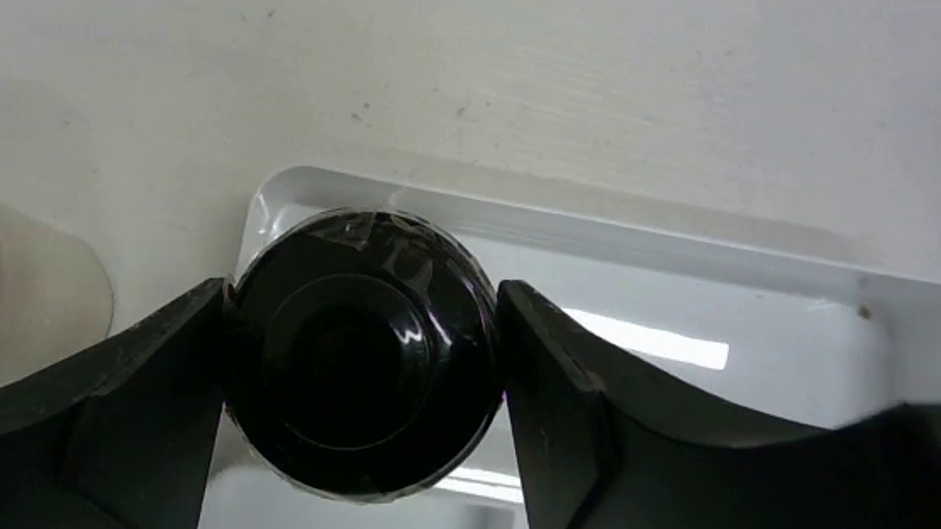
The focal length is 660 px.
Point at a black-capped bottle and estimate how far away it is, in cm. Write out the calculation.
Pixel: (361, 350)
Edges: (363, 211), (363, 501)
Size in pixels = 501 - 211 = 290 px
Physical size ~ 5.1 cm
Distance from the camera = focal length * physical size / size in pixels = 660 * 5.1 / 290 = 11.6 cm
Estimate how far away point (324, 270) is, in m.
0.117
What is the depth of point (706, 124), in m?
0.289
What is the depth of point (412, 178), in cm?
27.4
